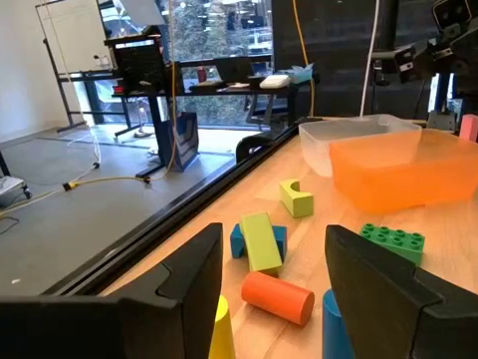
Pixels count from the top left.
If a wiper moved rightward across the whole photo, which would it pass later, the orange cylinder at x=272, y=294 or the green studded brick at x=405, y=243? the green studded brick
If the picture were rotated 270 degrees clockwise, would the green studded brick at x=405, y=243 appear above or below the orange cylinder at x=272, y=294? above
